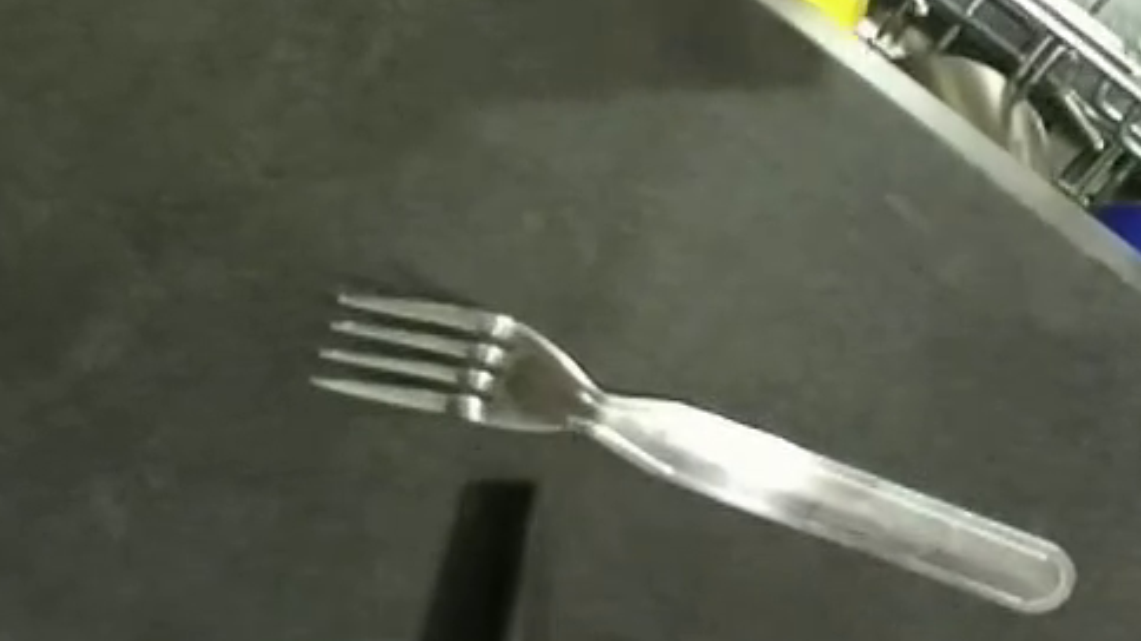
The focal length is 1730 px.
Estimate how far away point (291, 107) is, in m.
0.335
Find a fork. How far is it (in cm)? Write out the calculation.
Position in the image: (823, 498)
Edges: (331, 325), (1074, 564)
Size in pixels = sqrt((1074 - 331)**2 + (564 - 325)**2) = 780 px
Actual size ~ 16.4 cm
Depth = focal length * actual size / size in pixels = 1730 * 16.4 / 780 = 36.4 cm
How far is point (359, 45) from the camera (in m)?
0.330
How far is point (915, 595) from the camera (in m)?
0.374
